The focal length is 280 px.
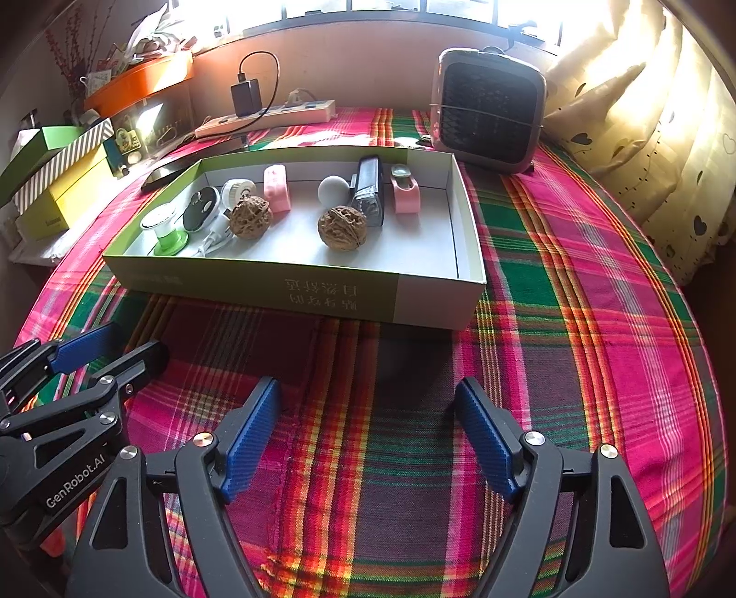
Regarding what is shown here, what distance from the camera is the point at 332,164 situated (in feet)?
0.730

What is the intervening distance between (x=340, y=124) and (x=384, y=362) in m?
0.392

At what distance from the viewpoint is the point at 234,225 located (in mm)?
169

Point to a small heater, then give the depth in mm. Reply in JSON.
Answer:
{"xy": [488, 111], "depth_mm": 210}

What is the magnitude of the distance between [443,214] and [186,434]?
21.7 centimetres

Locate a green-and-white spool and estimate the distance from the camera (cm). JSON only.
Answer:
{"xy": [164, 228], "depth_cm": 16.5}

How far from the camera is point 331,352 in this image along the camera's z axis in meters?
0.135

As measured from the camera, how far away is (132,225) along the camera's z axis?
157 mm

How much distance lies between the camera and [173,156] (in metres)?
0.361

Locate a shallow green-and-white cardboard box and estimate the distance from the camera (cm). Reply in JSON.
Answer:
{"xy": [433, 299], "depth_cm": 12.4}

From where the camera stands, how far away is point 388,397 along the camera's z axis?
0.121 metres

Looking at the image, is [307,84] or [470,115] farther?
[307,84]

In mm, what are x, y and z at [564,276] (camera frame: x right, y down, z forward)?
(142, -23, 166)

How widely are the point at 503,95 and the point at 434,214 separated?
0.514ft

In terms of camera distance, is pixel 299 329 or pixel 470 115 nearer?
pixel 299 329

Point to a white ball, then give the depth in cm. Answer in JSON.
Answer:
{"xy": [332, 190], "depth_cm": 19.3}

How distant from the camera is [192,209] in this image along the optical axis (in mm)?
193

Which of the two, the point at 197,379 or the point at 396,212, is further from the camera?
the point at 396,212

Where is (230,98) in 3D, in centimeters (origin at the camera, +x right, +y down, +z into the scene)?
(-31.2, -48.5, 46.3)

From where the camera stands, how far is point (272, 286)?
0.133m

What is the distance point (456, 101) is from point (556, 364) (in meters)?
0.253
